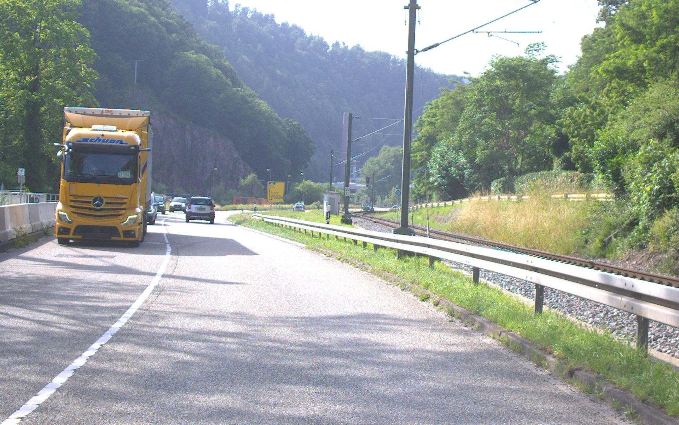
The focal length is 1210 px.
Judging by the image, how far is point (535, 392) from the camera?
976cm

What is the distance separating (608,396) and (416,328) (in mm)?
5497

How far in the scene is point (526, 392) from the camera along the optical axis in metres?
9.83

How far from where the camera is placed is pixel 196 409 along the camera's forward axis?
881 centimetres

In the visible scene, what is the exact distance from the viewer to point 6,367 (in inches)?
422

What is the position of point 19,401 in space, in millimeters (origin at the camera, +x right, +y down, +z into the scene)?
(-2387, 1444, 9117)

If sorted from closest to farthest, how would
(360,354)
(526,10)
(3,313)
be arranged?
(360,354), (3,313), (526,10)

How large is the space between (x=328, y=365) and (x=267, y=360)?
2.00ft

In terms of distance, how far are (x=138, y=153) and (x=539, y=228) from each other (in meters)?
16.6

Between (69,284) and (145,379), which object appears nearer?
(145,379)

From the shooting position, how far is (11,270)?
23.2 m

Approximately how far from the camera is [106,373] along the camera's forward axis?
1054 cm

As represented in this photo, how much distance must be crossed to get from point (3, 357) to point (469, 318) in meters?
6.29

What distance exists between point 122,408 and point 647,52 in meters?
52.4

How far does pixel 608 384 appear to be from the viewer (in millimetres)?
9582

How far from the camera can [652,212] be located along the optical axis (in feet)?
115

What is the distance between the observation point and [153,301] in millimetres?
17598

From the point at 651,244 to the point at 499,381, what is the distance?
74.9 ft

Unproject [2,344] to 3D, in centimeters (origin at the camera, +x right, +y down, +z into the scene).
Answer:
(-343, 138, 1240)

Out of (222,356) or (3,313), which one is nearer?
(222,356)

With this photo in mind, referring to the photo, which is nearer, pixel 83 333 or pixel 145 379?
pixel 145 379

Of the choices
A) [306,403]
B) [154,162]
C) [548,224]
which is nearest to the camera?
[306,403]

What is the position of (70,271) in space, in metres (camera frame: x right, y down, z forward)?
(-5.12, 1.21, 23.24)
